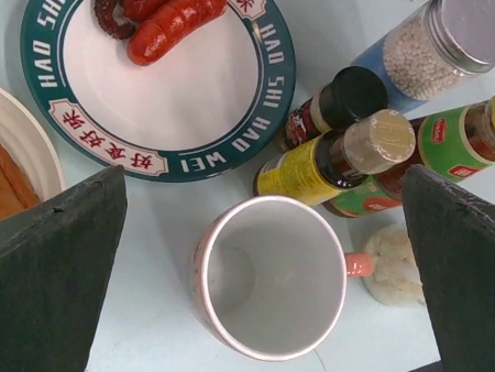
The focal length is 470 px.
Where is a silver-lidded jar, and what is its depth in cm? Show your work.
Pixel: (448, 44)
Endpoints: (411, 15), (461, 80)
Size in pixels = sqrt((461 - 411)^2 + (80 - 15)^2) = 82 px
True size ≈ 5.2 cm
Depth = focal length * true size / size in pixels = 470 * 5.2 / 82 = 29.8 cm
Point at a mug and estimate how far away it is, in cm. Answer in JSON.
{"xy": [273, 264], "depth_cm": 30.7}
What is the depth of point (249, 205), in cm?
24.8
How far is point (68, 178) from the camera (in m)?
0.314
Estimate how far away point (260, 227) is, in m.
0.289
